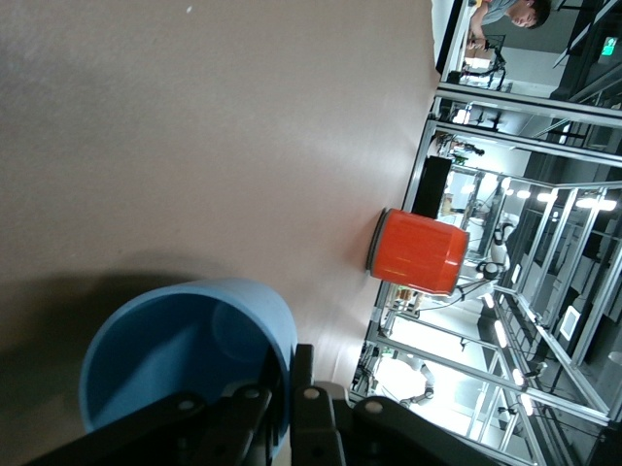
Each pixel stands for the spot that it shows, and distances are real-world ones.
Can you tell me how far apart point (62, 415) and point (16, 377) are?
0.112ft

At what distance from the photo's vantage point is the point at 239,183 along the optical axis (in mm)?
242

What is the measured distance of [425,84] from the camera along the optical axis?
1.00 m

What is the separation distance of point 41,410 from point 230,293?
87mm

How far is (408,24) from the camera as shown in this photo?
612 mm

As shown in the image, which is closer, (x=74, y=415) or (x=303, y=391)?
(x=303, y=391)

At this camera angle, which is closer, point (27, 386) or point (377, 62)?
point (27, 386)

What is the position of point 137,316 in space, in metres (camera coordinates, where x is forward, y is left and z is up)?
(0.157, 0.074, -0.033)

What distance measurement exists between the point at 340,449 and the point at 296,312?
1.194 ft

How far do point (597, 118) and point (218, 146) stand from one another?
127.7 centimetres

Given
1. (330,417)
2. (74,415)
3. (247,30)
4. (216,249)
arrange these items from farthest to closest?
(216,249)
(247,30)
(74,415)
(330,417)

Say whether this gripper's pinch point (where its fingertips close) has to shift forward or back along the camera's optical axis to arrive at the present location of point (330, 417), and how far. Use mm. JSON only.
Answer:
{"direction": "back", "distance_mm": 56}

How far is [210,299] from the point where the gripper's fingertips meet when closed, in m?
0.07

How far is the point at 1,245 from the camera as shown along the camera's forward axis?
114 millimetres

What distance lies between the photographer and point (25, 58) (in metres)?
0.11

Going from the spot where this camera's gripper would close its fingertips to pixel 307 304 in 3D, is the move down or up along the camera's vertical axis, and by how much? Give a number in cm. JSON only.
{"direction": "down", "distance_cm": 2.5}

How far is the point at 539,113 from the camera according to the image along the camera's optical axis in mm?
1137

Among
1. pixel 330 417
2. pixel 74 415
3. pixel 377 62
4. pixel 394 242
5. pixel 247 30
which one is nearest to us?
pixel 330 417

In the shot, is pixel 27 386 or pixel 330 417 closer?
pixel 330 417

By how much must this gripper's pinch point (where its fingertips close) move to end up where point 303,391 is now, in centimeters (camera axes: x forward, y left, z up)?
(-4.3, -0.7, 1.2)

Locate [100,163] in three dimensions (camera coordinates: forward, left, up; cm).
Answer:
(13.9, 7.9, 2.7)

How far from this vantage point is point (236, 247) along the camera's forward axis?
0.26 meters

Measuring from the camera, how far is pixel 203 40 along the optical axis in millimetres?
174

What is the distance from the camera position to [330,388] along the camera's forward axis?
0.463 ft

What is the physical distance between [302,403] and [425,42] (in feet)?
2.93

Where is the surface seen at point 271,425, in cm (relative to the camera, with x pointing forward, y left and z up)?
(13.0, 1.5, -6.5)

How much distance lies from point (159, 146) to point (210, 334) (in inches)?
4.36
